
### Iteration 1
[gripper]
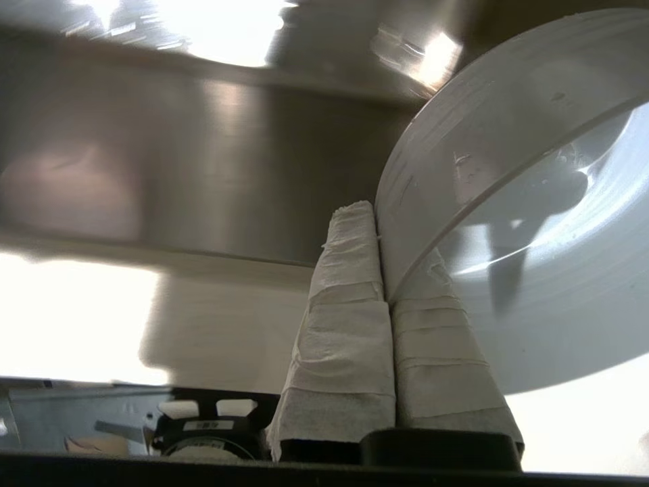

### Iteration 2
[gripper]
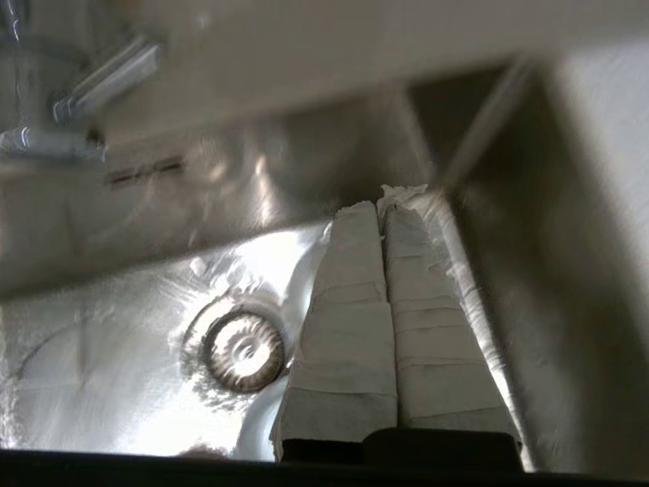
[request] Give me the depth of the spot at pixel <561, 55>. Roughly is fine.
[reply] 23 cm
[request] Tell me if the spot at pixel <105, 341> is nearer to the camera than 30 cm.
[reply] no
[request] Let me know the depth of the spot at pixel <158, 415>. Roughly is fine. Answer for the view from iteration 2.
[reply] 42 cm
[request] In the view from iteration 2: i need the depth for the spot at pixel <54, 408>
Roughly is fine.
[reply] 42 cm
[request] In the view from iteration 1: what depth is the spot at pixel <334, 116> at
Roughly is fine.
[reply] 35 cm
